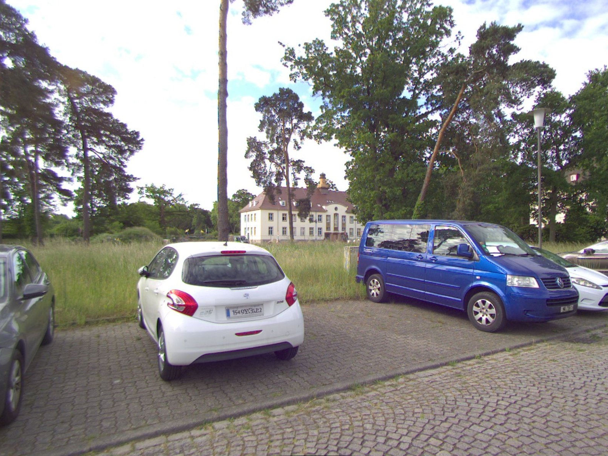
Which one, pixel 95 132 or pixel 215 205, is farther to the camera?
pixel 95 132

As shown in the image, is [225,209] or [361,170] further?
[361,170]

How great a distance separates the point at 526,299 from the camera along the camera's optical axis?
5.93 metres

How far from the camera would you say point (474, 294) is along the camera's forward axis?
21.6 ft

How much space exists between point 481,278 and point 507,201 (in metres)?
47.2

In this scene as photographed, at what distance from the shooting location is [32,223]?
4268 centimetres

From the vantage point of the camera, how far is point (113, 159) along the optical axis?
4531 cm

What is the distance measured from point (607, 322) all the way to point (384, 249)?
455 cm

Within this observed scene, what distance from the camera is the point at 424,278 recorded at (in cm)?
753

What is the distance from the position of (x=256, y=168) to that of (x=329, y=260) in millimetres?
43820

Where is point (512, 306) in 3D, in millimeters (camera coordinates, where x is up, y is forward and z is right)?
(-1221, 5962, 3396)

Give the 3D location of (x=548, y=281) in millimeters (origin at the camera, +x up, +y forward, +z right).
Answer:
(-863, 6101, 4099)

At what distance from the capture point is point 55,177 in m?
46.0

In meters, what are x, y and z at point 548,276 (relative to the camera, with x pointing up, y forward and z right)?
(-0.80, 6.29, 4.22)

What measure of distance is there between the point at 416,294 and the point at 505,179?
122 feet

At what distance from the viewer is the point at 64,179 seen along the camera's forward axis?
39.1m

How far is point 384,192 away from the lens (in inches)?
1539

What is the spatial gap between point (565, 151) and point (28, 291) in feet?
155

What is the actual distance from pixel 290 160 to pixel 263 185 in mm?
5313

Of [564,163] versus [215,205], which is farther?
[564,163]

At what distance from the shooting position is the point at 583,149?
42.5m

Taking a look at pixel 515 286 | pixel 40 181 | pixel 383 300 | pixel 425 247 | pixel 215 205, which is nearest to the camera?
pixel 515 286

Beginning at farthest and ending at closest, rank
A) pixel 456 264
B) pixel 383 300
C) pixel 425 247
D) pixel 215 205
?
pixel 215 205 → pixel 383 300 → pixel 425 247 → pixel 456 264
